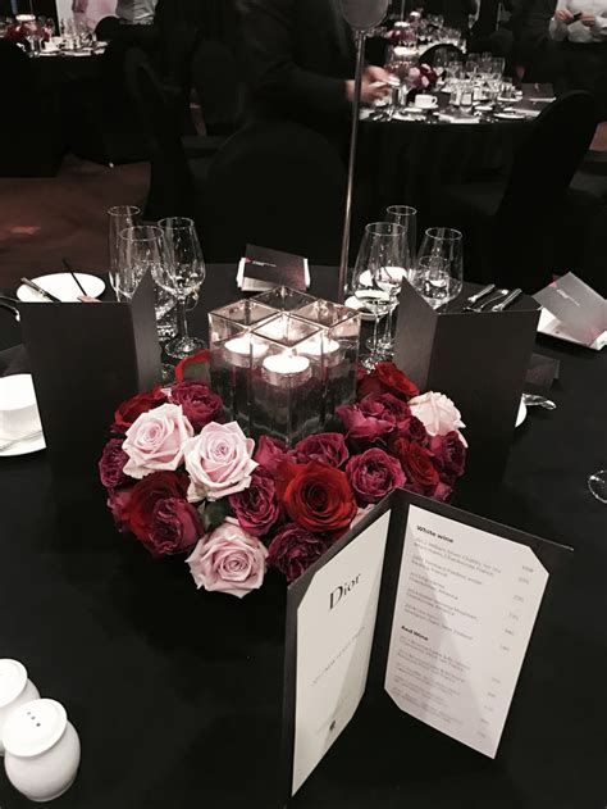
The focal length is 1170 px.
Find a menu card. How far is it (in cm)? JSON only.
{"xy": [411, 627], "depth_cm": 92.1}
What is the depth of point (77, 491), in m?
1.18
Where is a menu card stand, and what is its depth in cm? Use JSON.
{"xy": [89, 373], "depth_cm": 113.7}
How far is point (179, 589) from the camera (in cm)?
105.9
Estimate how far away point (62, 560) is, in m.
1.09
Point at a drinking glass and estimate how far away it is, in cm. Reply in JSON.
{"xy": [378, 276], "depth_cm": 140.4}
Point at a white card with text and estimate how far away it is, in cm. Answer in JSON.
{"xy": [336, 645], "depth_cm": 87.1}
